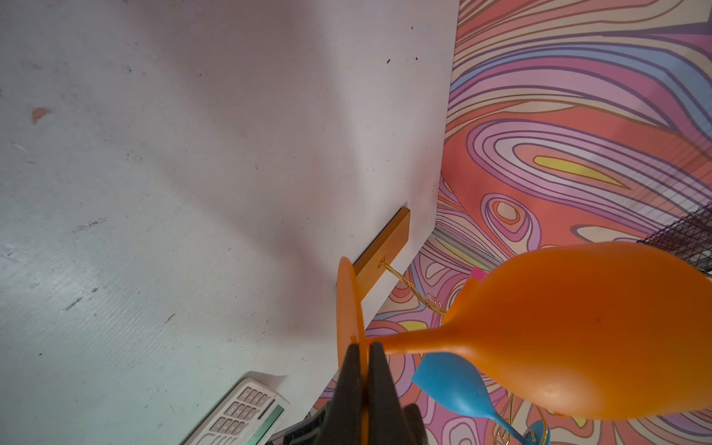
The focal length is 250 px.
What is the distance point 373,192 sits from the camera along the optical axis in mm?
406

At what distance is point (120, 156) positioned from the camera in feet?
0.467

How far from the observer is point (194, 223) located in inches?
7.66

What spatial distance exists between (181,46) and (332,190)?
19.6 centimetres

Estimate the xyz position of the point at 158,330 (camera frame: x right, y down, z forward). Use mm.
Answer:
(-172, 90, 214)

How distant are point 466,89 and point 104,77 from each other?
0.513 metres

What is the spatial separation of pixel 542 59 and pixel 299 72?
0.376 m

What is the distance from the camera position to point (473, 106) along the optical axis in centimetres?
49.4

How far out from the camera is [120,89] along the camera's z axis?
0.426 ft

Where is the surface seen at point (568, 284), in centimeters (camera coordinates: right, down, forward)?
(9.2, 2.7, 10.9)

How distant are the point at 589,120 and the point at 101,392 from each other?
2.166ft

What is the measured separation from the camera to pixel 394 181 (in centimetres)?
44.6

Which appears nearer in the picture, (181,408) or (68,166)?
(68,166)

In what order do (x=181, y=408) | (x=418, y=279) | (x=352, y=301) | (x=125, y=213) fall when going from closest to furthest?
1. (x=352, y=301)
2. (x=125, y=213)
3. (x=181, y=408)
4. (x=418, y=279)

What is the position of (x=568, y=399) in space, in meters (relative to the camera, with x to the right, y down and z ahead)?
(0.088, 0.071, 0.104)

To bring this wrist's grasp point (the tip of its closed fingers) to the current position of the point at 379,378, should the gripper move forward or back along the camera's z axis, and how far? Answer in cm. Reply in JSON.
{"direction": "back", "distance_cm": 2.0}

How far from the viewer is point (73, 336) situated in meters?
0.166

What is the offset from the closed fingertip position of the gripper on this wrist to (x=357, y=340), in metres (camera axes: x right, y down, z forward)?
(0.000, -0.010, -0.005)

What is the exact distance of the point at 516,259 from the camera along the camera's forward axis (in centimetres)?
12.8

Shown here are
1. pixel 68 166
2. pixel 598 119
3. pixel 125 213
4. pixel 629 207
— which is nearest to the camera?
pixel 68 166

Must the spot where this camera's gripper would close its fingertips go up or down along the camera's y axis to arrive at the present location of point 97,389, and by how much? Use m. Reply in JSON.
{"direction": "down", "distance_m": 0.076}

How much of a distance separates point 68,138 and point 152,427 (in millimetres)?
288

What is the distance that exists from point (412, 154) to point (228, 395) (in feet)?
1.470

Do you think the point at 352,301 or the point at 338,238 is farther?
the point at 338,238

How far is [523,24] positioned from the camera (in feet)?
1.155

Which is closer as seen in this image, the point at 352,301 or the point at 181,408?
the point at 352,301

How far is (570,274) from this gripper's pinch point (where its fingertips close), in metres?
0.101
